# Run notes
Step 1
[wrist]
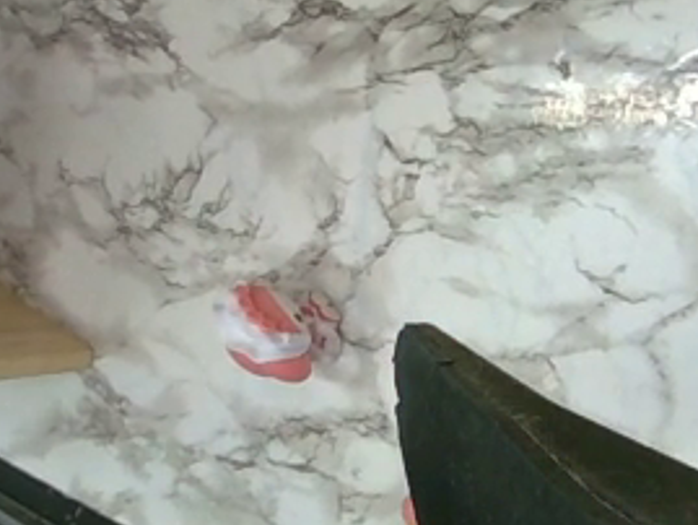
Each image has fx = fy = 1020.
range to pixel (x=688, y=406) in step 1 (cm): 39.1
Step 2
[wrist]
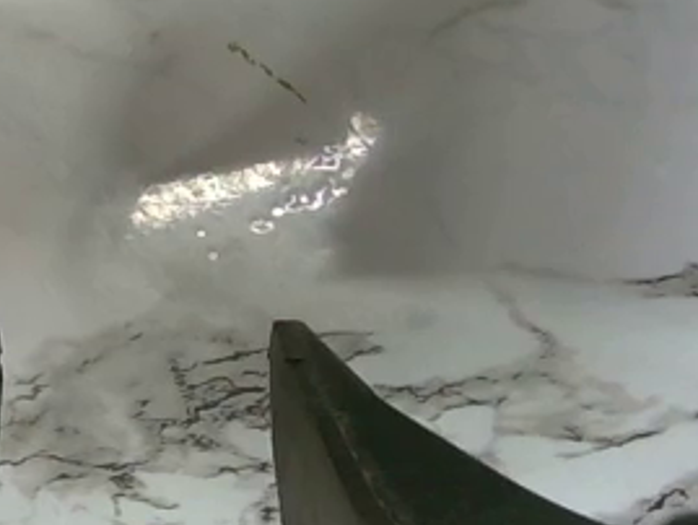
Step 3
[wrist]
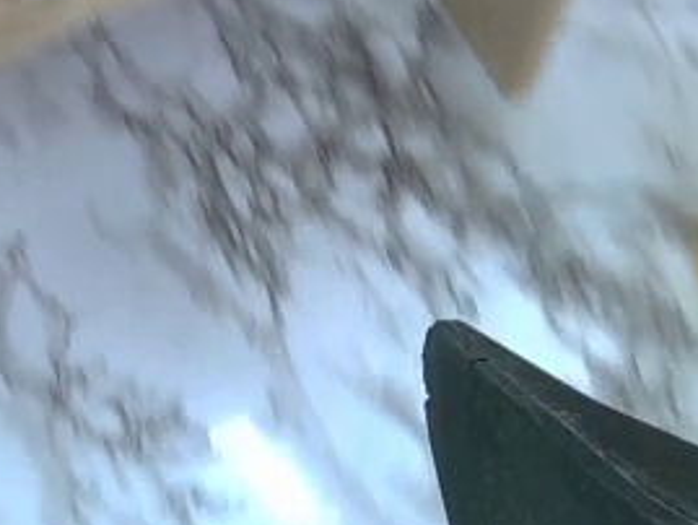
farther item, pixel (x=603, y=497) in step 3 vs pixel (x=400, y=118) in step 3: pixel (x=400, y=118) in step 3
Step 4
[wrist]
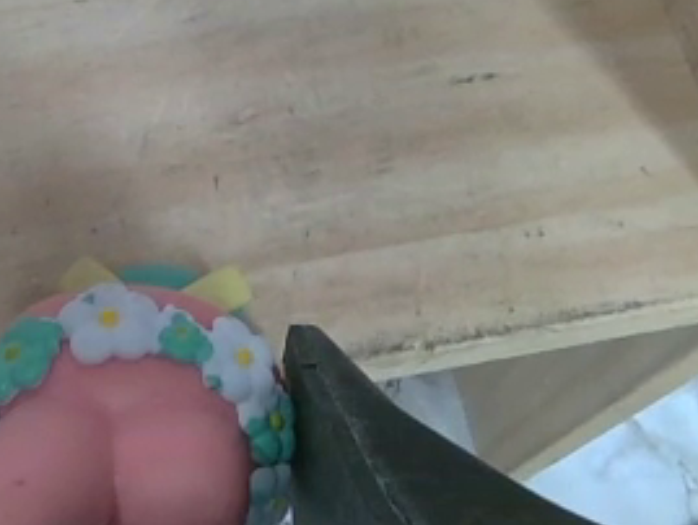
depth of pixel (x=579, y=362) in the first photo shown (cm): 41.7
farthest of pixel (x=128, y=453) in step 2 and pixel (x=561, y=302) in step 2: pixel (x=128, y=453) in step 2
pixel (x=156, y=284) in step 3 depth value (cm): 49.4
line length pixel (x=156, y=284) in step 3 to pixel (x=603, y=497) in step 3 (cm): 41.8
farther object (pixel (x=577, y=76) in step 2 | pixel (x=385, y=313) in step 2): pixel (x=385, y=313) in step 2
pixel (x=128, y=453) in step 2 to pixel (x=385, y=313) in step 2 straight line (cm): 6.6
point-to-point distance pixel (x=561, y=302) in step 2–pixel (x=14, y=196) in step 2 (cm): 9.0
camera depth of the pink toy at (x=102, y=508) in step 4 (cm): 10.6
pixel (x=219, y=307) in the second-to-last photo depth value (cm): 49.1
